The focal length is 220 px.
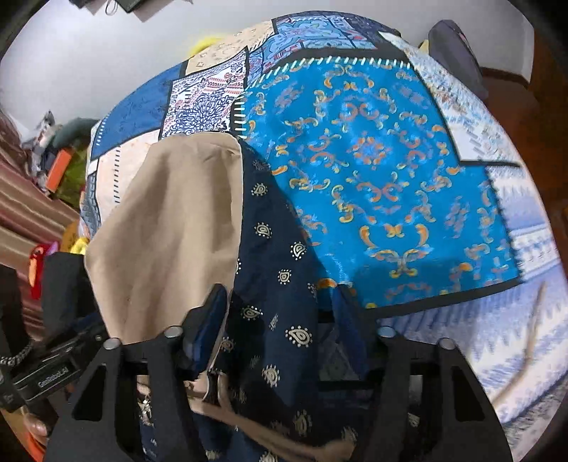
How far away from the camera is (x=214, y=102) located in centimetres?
27.8

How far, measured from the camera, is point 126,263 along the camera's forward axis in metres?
0.111

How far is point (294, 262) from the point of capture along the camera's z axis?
0.387 ft

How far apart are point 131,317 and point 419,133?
26.6 cm

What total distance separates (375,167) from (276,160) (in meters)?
0.082

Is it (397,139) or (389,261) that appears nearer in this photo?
(389,261)

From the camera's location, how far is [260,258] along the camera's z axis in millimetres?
122

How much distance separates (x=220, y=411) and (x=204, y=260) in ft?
0.283

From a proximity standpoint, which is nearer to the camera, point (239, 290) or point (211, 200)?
point (239, 290)

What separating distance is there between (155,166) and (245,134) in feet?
0.328

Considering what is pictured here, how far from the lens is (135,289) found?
0.362ft

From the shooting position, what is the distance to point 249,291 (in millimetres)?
116

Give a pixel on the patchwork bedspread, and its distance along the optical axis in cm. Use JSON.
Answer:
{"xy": [373, 149], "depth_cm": 16.3}

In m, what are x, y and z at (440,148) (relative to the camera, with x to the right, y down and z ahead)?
(0.150, -0.080, 0.147)

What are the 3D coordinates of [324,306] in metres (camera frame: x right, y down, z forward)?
(0.028, 0.042, 0.121)

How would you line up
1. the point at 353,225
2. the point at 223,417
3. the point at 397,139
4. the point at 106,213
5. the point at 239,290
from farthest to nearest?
1. the point at 106,213
2. the point at 397,139
3. the point at 353,225
4. the point at 239,290
5. the point at 223,417

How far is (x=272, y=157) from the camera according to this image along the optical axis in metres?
0.174

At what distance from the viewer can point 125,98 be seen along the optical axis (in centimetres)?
34.2
